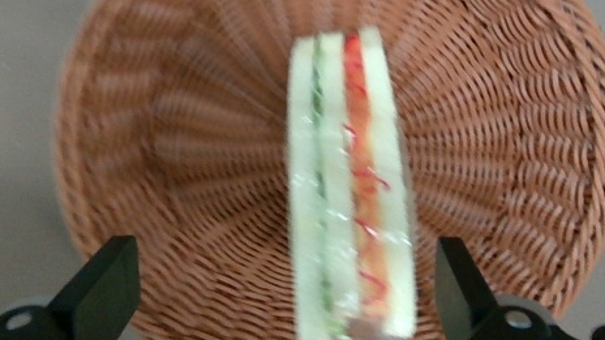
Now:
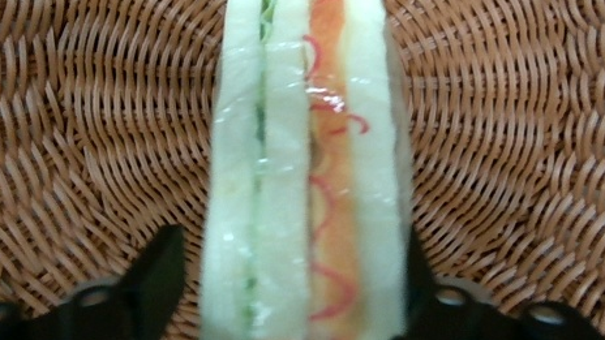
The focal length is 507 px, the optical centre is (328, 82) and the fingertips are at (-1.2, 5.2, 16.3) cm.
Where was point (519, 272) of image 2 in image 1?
[485, 274]
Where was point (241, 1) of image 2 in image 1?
[298, 97]
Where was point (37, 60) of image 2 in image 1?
[140, 124]
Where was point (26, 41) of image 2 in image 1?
[133, 110]
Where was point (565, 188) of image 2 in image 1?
[517, 215]
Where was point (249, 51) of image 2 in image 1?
[308, 134]
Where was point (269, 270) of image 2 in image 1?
[335, 277]
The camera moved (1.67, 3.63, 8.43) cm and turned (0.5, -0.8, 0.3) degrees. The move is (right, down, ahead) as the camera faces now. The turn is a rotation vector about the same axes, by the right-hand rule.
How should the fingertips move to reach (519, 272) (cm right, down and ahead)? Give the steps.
Same point in image 1: (485, 274)
Lens distortion: small
Without the rotation = (485, 274) rotated by (-0.5, 0.8, -0.3) degrees = (494, 279)
Parallax in x = 494 - 519 = -25 px
Pixels from centre = 494 - 328 = 166 px
Depth = (focal length · move right - pixels from centre · move ahead) / parallax = (507 · 1.67 - 166 · 8.43) / (-25) = (846.69 - 1399.38) / (-25) = -552.69 / (-25) = 22.1 cm
Right of the camera = (x - centre x) · depth / focal length = (519 - 328) · 22.1 / 507 = 8.3 cm
Down from the camera = (y - centre y) · depth / focal length = (272 - 82) · 22.1 / 507 = 8.3 cm
Offset = (right, down, depth) - fingertips = (8.3, 8.3, 22.1) - (-1.2, 5.2, 16.3) = (9.5, 3.1, 5.8) cm
Between the fingers? no
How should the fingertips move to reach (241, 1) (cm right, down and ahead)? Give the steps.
Same point in image 1: (298, 97)
Lens distortion: small
Without the rotation = (298, 97) rotated by (-0.5, 0.8, -0.3) degrees = (305, 102)
Parallax in y = 102 - 1 = 101 px
Pixels from centre = 102 - 82 = 20 px
Depth = (focal length · move down - pixels from centre · move ahead) / parallax = (507 · 3.63 - 20 · 8.43) / 101 = (1840.41 - 168.6) / 101 = 1671.81 / 101 = 16.6 cm
Right of the camera = (x - centre x) · depth / focal length = (241 - 328) · 16.6 / 507 = -2.8 cm
Down from the camera = (y - centre y) · depth / focal length = (1 - 82) · 16.6 / 507 = -2.7 cm
Offset = (right, down, depth) - fingertips = (-2.8, -2.7, 16.6) - (-1.2, 5.2, 16.3) = (-1.6, -7.9, 0.3) cm
Between the fingers? no
